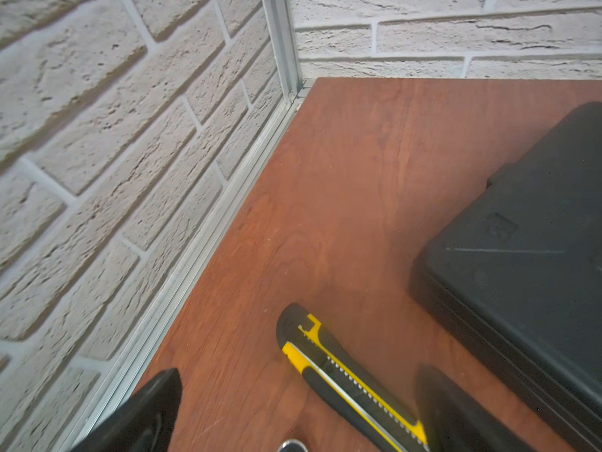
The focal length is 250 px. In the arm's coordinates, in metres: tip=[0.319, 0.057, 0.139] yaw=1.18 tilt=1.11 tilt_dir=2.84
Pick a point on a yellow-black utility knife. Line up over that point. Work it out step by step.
Yellow-black utility knife: pixel (347, 375)
Where the gripper would land: (328, 402)
Error right in the image ≈ 0.016 m
Error up in the image ≈ 0.015 m
Image right, in the arm's axes = (cos(yaw), sin(yaw)) = (cos(1.18), sin(1.18)) = (0.381, 0.925)
Image up, in the arm's axes = (-sin(yaw), cos(yaw)) = (-0.925, 0.381)
Move = error right × image right + error up × image up = 0.016 × (0.381, 0.925) + 0.015 × (-0.925, 0.381) = (-0.008, 0.021) m
New position = tip + move = (0.319, 0.057) + (-0.008, 0.021) = (0.311, 0.078) m
Distance to move = √((-0.008)² + 0.021²) = 0.022 m
Lined up to begin with (within 0.02 m)? 0.022 ≥ 0.02, so no
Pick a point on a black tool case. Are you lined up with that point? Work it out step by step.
Black tool case: pixel (568, 254)
Where the gripper would land: (328, 402)
Error right in the image ≈ 0.166 m
Error up in the image ≈ 0.070 m
Image right, in the arm's axes = (cos(yaw), sin(yaw)) = (cos(1.18), sin(1.18)) = (0.381, 0.925)
Image up, in the arm's axes = (-sin(yaw), cos(yaw)) = (-0.925, 0.381)
Move = error right × image right + error up × image up = 0.166 × (0.381, 0.925) + 0.070 × (-0.925, 0.381) = (-0.002, 0.180) m
New position = tip + move = (0.319, 0.057) + (-0.002, 0.180) = (0.317, 0.237) m
Distance to move = √((-0.002)² + 0.180²) = 0.180 m
Lined up (within 0.02 m)? 0.180 ≥ 0.02, so no
